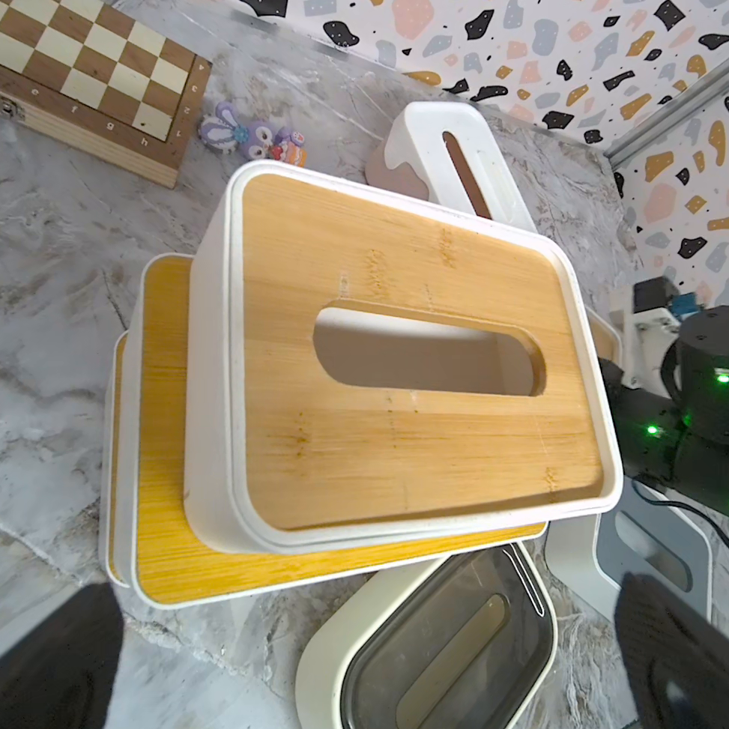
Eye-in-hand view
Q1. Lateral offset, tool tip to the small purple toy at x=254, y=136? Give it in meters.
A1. My estimate is 0.108 meters left.

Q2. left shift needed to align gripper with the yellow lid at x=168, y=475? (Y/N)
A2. Y

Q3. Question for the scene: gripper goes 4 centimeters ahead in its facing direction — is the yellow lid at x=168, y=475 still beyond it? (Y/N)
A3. Y

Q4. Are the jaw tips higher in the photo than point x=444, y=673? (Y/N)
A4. Y.

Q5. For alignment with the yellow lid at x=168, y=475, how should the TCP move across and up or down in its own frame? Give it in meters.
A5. The gripper should go 0.074 meters left and 0.042 meters down.

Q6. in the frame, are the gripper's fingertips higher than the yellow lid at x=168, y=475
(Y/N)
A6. N.

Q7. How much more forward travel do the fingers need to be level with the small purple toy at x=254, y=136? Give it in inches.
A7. 16.5 inches.

